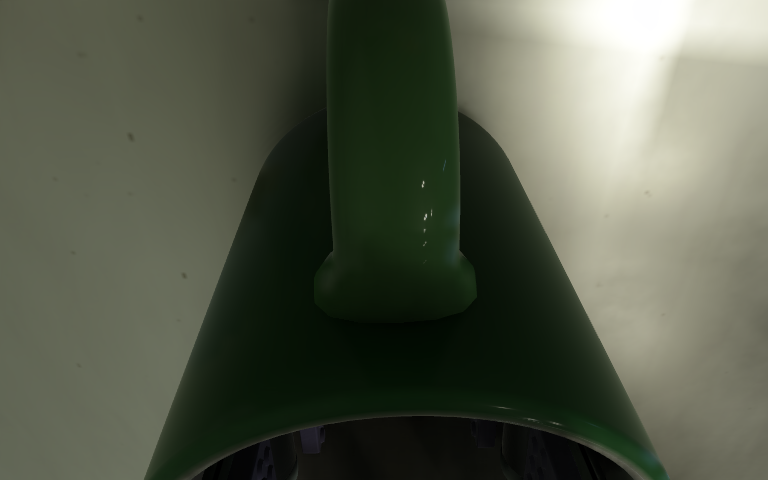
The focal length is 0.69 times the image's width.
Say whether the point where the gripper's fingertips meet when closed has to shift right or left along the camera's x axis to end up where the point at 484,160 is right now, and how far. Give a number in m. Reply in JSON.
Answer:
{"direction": "right", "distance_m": 0.019}

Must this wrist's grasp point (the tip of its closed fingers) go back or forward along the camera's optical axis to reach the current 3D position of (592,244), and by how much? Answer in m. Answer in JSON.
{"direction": "forward", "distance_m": 0.027}

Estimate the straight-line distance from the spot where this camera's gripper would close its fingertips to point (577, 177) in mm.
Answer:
63

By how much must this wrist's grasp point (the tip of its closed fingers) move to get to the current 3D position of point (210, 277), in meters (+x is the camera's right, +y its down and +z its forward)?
(-0.057, -0.002, 0.031)

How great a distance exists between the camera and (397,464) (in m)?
0.132

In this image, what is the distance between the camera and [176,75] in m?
0.132

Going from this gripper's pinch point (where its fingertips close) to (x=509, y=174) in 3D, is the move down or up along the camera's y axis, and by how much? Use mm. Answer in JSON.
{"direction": "up", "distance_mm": 29}

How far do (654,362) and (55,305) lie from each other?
211mm

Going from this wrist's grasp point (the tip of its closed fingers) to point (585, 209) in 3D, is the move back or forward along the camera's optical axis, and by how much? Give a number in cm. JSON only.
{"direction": "forward", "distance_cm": 1.9}

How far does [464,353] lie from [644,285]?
13.7 centimetres

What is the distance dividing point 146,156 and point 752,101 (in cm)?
16.0

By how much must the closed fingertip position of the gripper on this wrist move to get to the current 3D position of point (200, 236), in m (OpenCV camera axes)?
(-0.057, -0.015, 0.021)

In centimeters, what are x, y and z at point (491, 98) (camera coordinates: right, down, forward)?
(2.8, -3.6, 13.7)

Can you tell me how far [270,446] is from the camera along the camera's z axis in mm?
90

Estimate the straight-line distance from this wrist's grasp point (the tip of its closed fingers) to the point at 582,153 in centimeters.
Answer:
6.5

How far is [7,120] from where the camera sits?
13.8 centimetres

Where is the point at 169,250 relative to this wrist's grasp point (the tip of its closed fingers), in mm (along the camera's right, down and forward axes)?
(-67, -11, 24)

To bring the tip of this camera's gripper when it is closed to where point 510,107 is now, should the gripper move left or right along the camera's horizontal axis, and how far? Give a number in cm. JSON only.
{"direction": "right", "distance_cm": 3.1}

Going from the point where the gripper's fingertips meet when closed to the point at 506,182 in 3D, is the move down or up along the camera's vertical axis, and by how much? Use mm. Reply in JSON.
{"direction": "up", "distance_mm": 26}

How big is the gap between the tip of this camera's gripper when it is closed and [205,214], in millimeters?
60
